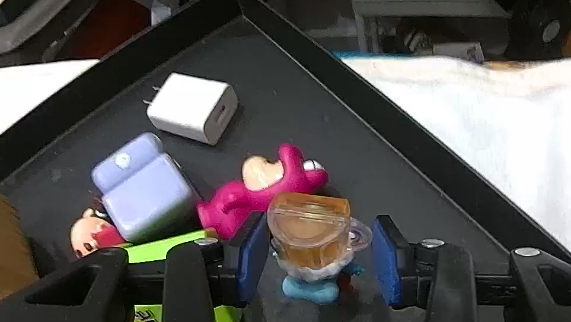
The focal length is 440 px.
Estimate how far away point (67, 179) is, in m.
0.26
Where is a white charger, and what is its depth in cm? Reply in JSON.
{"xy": [192, 107], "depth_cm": 25.8}
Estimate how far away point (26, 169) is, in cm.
27.7
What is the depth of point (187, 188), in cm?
20.6
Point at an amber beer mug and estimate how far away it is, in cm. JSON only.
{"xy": [308, 235], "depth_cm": 13.2}
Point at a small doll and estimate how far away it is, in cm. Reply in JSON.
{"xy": [89, 237], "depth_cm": 19.6}
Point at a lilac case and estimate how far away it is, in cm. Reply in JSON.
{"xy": [142, 187], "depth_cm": 20.3}
